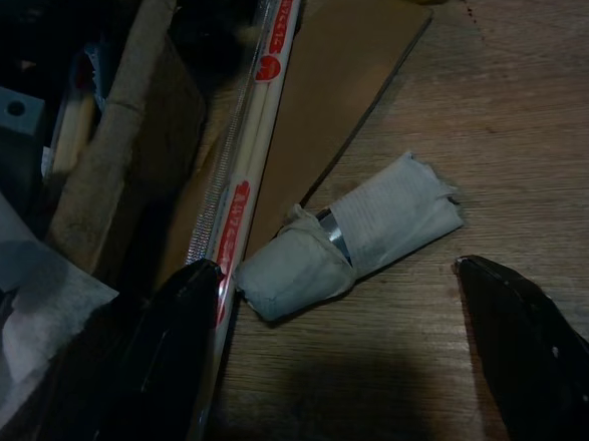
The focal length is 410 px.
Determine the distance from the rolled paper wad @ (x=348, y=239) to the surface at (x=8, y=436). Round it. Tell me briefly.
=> Best guess: 9 cm.
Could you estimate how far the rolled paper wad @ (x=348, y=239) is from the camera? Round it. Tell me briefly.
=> That's 11 cm.
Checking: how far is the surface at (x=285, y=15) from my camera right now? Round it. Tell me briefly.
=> It's roughly 16 cm from the lens.
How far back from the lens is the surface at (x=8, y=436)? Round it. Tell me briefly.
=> I'd estimate 8 cm.
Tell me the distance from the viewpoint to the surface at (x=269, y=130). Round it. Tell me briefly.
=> Estimated at 14 cm.
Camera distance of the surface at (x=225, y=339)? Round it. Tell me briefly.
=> It's roughly 12 cm from the lens.
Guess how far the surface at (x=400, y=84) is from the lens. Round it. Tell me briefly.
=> 14 cm or so.
